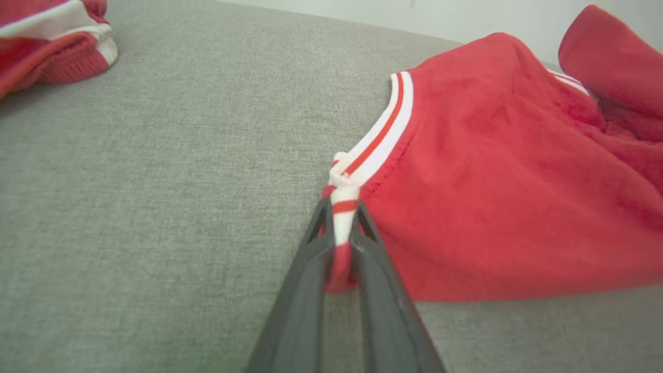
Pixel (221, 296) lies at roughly 3.5 inches from the camera.
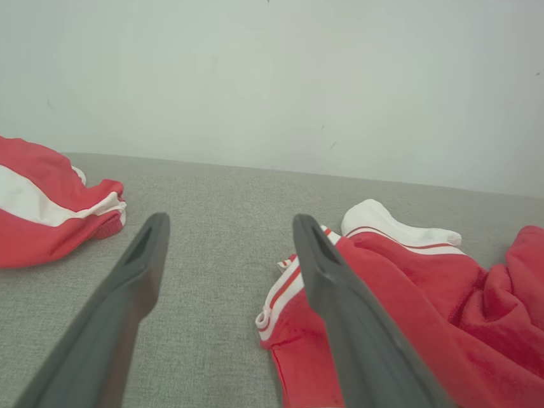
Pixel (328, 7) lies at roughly 22.6 inches from the camera.
